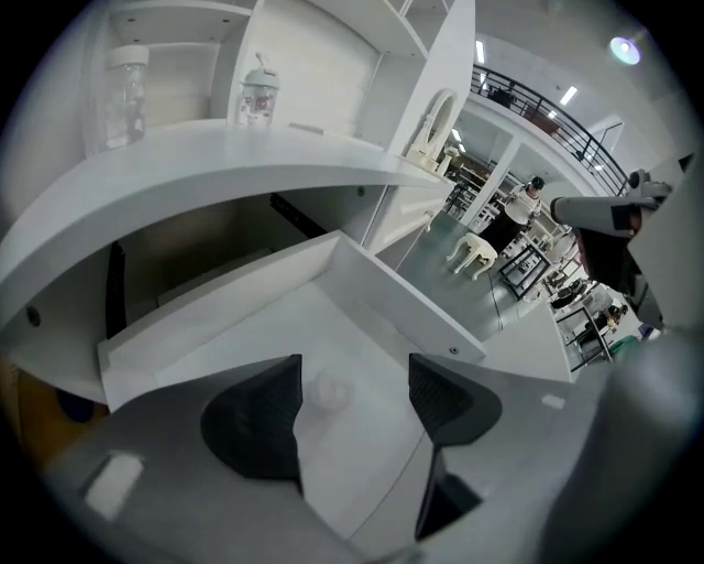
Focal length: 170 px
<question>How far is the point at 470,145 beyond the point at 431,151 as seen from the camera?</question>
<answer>2096 mm</answer>
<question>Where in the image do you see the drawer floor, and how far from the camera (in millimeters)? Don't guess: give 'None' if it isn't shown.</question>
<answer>275,329, 200 mm</answer>
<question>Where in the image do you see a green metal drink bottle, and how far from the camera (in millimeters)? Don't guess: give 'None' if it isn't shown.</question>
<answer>None</answer>
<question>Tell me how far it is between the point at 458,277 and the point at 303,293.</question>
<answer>2009 mm</answer>
